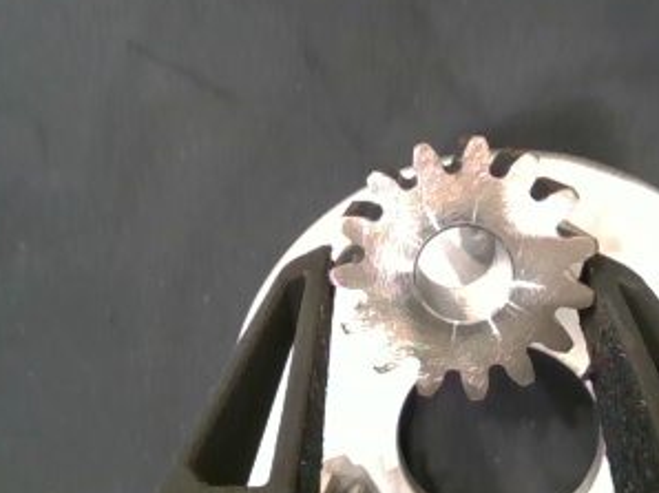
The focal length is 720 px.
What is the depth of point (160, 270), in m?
0.184
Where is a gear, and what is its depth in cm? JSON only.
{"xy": [436, 273], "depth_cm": 11.4}
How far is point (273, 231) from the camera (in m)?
0.180
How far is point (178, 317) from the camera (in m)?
0.186
